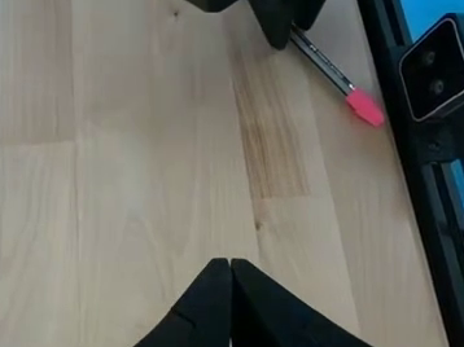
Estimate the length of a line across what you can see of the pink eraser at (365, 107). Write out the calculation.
True span ≈ 2.6 cm
Endpoints: (353, 92), (380, 126)
Span in pixels = √((380 - 353)² + (126 - 92)²) = 43 px
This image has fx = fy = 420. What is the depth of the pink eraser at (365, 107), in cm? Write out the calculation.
Distance = focal length · true span / span in pixels = 420 · 2.6 / 43 = 25.4 cm
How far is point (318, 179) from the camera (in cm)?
24.1
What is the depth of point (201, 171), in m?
0.24
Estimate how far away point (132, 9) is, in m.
0.26
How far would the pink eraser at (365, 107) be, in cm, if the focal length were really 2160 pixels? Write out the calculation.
Distance = focal length · true span / span in pixels = 2160 · 2.6 / 43 = 130.6 cm
